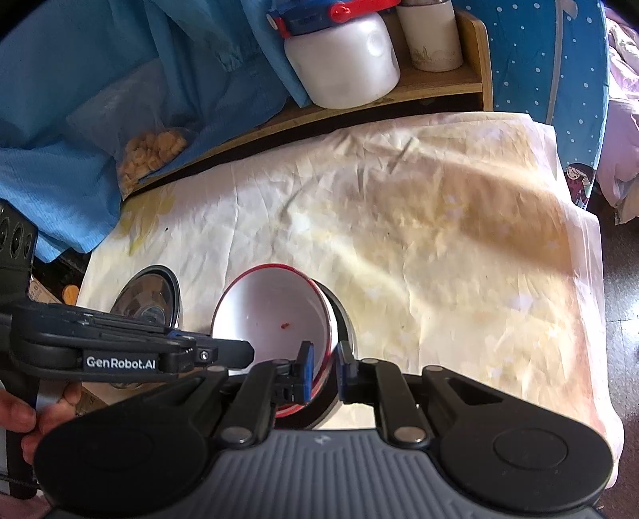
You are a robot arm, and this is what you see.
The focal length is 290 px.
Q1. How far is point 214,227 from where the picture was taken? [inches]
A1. 14.7

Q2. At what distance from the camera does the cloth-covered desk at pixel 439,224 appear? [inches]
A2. 9.9

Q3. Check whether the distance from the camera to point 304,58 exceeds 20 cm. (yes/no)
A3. Yes.

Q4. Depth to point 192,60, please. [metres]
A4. 0.325

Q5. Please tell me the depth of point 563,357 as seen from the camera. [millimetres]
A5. 163

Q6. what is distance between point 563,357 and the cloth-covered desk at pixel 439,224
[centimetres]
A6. 15.9

